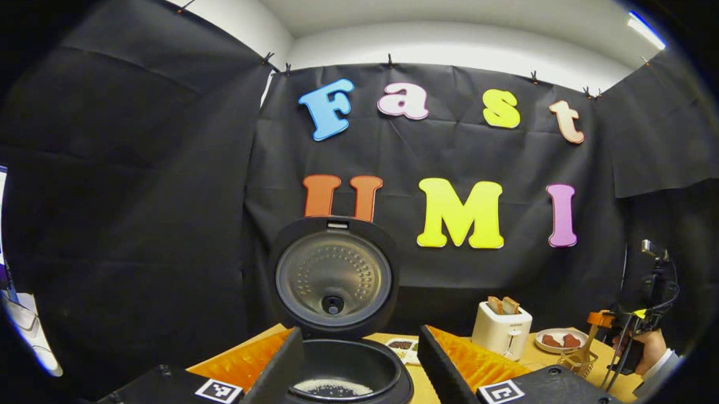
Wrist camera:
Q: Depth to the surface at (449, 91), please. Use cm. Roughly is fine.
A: 102 cm
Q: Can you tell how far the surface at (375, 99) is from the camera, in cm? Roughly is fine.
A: 106 cm
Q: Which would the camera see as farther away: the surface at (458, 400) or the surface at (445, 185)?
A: the surface at (445, 185)
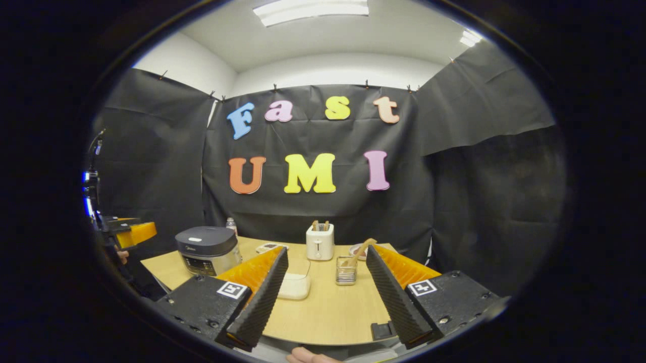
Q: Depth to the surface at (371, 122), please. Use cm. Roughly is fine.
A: 110 cm
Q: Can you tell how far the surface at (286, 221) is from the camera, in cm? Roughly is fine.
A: 106 cm
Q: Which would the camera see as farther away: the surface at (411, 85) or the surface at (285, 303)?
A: the surface at (411, 85)
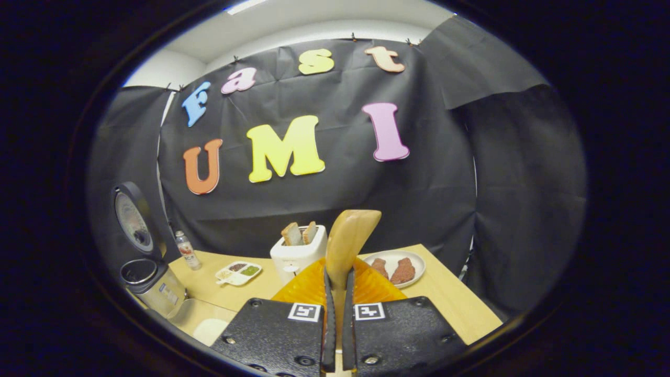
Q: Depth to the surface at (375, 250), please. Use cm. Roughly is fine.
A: 72 cm
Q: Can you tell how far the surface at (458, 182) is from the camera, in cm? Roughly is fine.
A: 66 cm
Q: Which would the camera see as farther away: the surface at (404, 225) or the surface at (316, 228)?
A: the surface at (404, 225)
